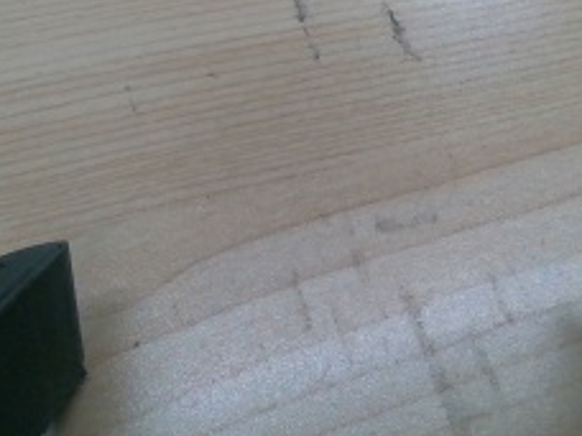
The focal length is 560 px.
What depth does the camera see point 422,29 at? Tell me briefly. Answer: Relative to the camera, point 422,29 sits at a depth of 13 centimetres.
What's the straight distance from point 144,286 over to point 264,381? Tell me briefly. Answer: The straight-line distance between point 144,286 and point 264,381 is 3 centimetres.
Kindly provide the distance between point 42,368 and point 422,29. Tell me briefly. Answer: A straight line from point 42,368 to point 422,29 would be 11 centimetres long.
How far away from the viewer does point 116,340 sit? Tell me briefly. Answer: Point 116,340 has a depth from the camera of 10 centimetres.
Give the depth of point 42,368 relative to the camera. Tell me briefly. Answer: Point 42,368 lies at roughly 7 centimetres from the camera.
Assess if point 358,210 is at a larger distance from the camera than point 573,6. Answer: no
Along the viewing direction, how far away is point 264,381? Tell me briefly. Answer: Point 264,381 has a depth from the camera of 9 centimetres.
